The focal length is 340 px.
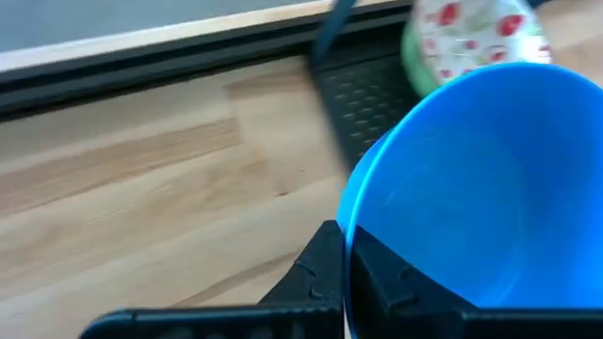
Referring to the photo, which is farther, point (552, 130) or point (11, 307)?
point (11, 307)

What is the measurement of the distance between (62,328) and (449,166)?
0.221 meters

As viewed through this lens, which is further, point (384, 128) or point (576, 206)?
point (384, 128)

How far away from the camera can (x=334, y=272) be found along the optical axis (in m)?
0.071

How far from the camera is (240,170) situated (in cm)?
23.4

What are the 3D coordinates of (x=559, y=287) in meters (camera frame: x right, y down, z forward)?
(0.105, 0.048, 0.129)

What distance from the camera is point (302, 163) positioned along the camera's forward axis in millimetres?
246

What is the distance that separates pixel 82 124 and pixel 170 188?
2.59 inches

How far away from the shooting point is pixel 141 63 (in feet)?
0.728

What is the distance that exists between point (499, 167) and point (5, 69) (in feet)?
0.871

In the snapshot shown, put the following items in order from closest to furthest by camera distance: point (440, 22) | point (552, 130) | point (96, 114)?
point (552, 130) → point (96, 114) → point (440, 22)

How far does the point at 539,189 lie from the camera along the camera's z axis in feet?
0.448

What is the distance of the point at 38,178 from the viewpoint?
0.203 metres

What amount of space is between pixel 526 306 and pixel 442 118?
0.087m

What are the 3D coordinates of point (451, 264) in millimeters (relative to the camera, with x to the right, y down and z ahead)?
(63, 40, 136)

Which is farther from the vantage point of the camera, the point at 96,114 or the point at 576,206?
the point at 96,114

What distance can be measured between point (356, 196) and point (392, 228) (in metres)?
0.043

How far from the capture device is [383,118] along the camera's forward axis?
0.883 feet

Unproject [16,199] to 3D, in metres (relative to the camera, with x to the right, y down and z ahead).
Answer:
(-0.163, 0.017, 0.198)

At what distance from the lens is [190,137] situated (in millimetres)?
230

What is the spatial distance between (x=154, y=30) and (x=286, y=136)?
11.3 cm

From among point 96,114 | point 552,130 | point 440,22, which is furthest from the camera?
point 440,22

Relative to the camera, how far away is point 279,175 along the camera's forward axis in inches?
9.46
